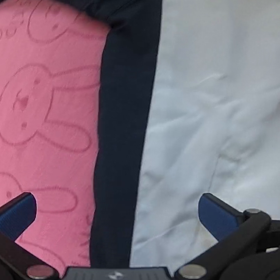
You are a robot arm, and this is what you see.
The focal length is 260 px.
From where the picture was taken, point (212,134) is about eighteen centimetres away.
In camera coordinates, point (62,217) has a depth of nineteen centimetres.
The camera depth at the jacket at (238,75) is nineteen centimetres.
